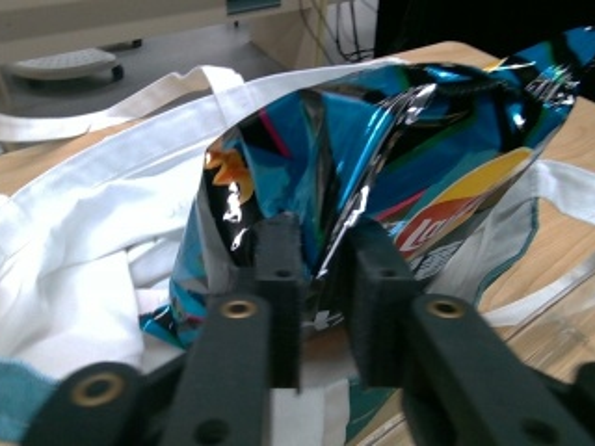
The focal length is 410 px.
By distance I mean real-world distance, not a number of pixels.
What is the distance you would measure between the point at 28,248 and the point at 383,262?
0.710 ft

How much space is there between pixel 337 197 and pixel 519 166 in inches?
2.86

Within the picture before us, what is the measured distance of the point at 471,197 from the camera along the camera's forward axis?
0.431 feet

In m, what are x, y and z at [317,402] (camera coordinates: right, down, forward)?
(0.006, 0.053, 0.119)

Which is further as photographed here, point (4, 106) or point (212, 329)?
point (4, 106)

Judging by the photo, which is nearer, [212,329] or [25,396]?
[212,329]

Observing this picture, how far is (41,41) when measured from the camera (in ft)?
3.739

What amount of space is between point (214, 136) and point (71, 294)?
0.481 feet

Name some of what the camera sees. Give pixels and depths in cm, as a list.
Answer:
- tote bag [69,231]: 24.4 cm
- chip bag [402,147]: 10.3 cm

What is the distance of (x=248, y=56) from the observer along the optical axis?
6.233 feet

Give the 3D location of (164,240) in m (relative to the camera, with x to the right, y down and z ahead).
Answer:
(-0.093, 0.012, 0.276)

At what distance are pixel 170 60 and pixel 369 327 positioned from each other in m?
2.023

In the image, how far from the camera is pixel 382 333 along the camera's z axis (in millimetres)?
81

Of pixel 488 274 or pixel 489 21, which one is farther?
pixel 489 21

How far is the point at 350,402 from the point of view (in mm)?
132

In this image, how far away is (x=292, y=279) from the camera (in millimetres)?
78

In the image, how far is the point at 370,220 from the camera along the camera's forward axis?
10.7 cm

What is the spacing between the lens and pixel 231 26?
7.050ft
